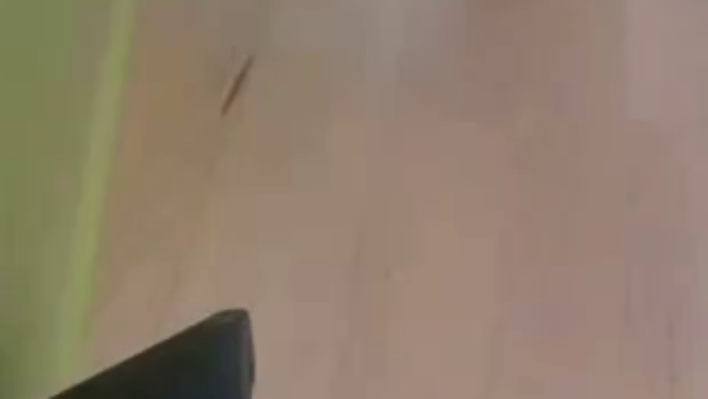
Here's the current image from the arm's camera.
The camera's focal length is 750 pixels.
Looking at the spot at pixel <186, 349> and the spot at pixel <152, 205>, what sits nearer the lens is the spot at pixel <186, 349>.
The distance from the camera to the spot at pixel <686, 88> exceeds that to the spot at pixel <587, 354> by 0.065 m.
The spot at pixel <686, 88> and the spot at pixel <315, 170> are 0.165 m apart.
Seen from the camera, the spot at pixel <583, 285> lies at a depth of 0.246 m.
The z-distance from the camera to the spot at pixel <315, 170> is 0.245 m.
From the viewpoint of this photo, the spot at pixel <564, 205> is 0.259 m away.
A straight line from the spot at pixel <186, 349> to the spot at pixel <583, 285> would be 0.181 m long.
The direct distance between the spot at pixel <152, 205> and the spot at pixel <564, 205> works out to 0.138 m.
